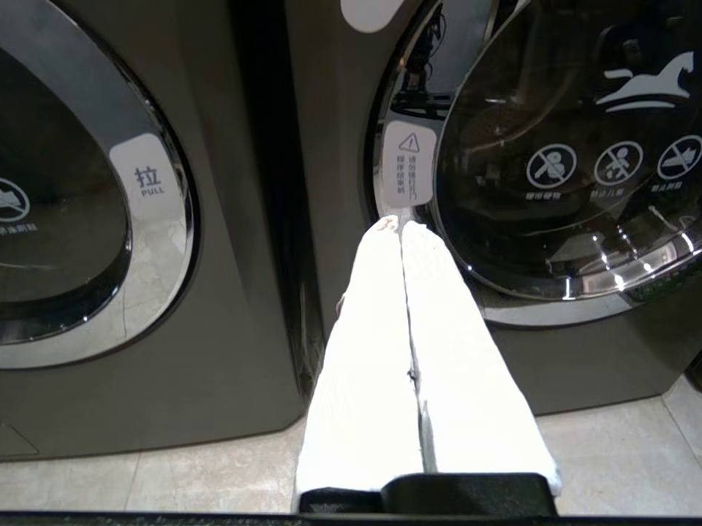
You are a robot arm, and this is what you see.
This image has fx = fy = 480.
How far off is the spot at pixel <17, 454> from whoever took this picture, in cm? 85.3 cm, roughly.
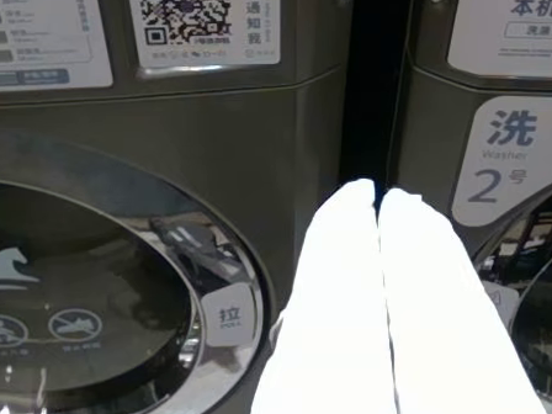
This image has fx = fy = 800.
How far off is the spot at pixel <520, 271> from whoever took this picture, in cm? 79.7 cm, roughly.
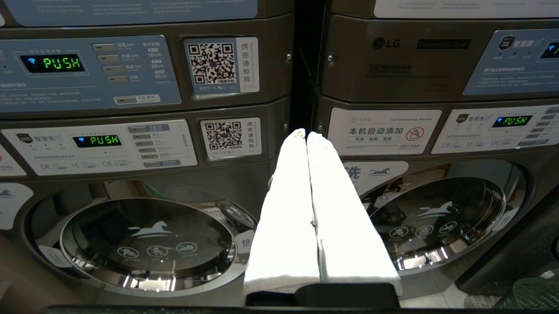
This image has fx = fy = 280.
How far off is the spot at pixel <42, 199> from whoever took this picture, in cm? 58.8 cm, roughly.
